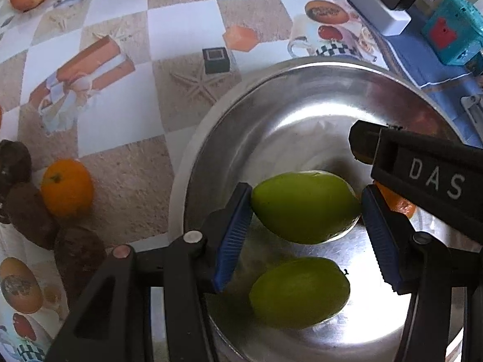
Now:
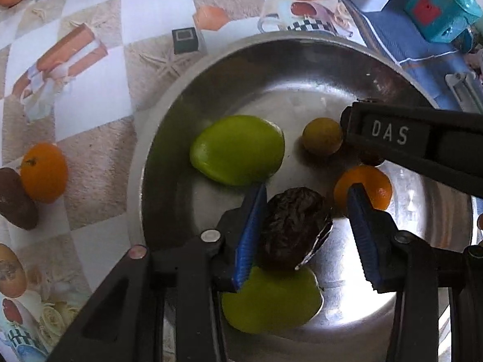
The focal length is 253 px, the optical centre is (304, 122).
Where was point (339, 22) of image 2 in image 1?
[363, 47]
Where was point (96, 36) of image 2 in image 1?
[122, 50]
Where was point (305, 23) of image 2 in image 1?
[332, 47]
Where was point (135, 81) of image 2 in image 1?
[166, 100]
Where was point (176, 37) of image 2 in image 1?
[207, 56]
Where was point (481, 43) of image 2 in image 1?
out of view
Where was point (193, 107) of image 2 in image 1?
[232, 130]
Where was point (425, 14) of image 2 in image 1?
[442, 38]
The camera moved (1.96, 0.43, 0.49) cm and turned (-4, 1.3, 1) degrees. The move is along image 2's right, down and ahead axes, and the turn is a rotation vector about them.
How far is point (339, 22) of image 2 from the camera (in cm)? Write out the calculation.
In image 1: (363, 47)
Lens distortion: too large to triangulate
Depth by eye ≈ 24.1 cm
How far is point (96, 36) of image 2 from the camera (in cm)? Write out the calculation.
In image 1: (122, 50)
Lens distortion: too large to triangulate
Depth by eye ≈ 14.5 cm
